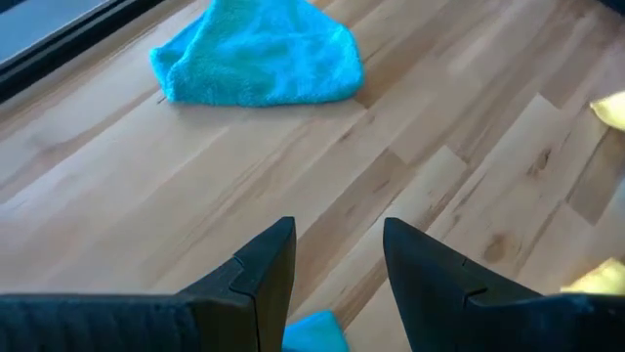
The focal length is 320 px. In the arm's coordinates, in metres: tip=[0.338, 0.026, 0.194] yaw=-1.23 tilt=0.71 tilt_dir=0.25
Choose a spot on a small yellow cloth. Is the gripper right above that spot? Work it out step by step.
Small yellow cloth: at (608, 107)
Where the gripper would land: (309, 274)
Error right in the image ≈ 0.358 m
Error up in the image ≈ 0.191 m
Image right, in the arm's axes = (cos(yaw), sin(yaw)) = (cos(-1.23), sin(-1.23)) = (0.334, -0.942)
Image up, in the arm's axes = (-sin(yaw), cos(yaw)) = (0.942, 0.334)
Move = error right × image right + error up × image up = 0.358 × (0.334, -0.942) + 0.191 × (0.942, 0.334) = (0.299, -0.273) m
New position = tip + move = (0.338, 0.026) + (0.299, -0.273) = (0.637, -0.247) m
Length of the move = √(0.299² + (-0.273)²) = 0.405 m
Lined up (within 0.02 m)? 0.405 ≥ 0.02, so no
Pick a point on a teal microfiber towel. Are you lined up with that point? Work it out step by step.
Teal microfiber towel: at (264, 54)
Where the gripper would land: (309, 274)
Error right in the image ≈ -0.054 m
Error up in the image ≈ 0.233 m
Image right, in the arm's axes = (cos(yaw), sin(yaw)) = (cos(-1.23), sin(-1.23)) = (0.334, -0.942)
Image up, in the arm's axes = (-sin(yaw), cos(yaw)) = (0.942, 0.334)
Move = error right × image right + error up × image up = -0.054 × (0.334, -0.942) + 0.233 × (0.942, 0.334) = (0.201, 0.129) m
New position = tip + move = (0.338, 0.026) + (0.201, 0.129) = (0.539, 0.155) m
Length of the move = √(0.201² + 0.129²) = 0.239 m
Lined up (within 0.02 m)? 0.239 ≥ 0.02, so no
